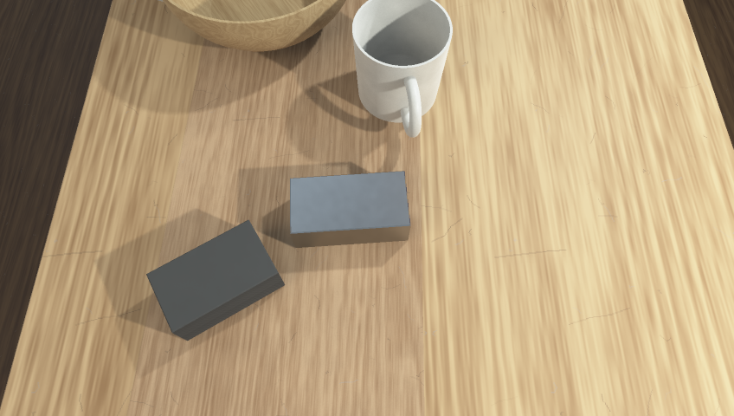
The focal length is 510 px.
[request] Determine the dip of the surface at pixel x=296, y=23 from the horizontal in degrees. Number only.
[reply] 85
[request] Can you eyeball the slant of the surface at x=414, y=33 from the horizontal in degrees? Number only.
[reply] 88
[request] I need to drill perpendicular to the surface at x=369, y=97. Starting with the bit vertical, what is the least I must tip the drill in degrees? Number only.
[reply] 87
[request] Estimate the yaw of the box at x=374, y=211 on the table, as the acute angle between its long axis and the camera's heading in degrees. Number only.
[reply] 87
